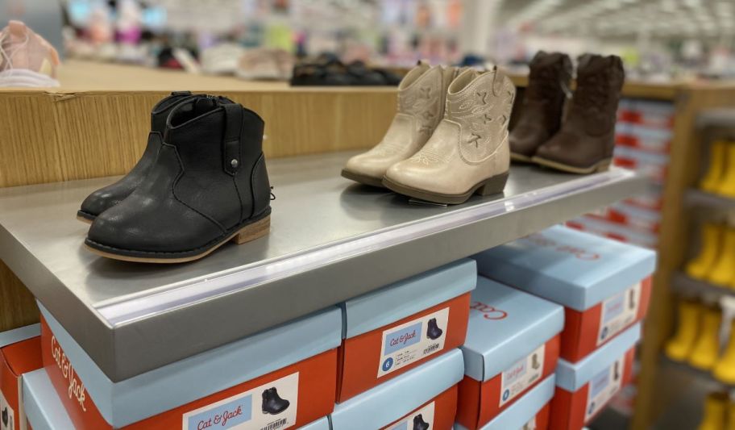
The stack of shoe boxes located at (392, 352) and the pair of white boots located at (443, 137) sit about 24.2 cm from each other.
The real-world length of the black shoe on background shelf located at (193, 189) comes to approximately 17.6 cm.
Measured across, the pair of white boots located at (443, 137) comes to 15.7 cm.
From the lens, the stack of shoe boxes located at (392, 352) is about 78.7 cm away.
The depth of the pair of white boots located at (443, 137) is 83.7 cm.
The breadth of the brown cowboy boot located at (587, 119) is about 6.5 cm.
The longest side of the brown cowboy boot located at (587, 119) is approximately 16.6 cm.
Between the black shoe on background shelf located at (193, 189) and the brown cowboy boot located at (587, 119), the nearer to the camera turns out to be the black shoe on background shelf.
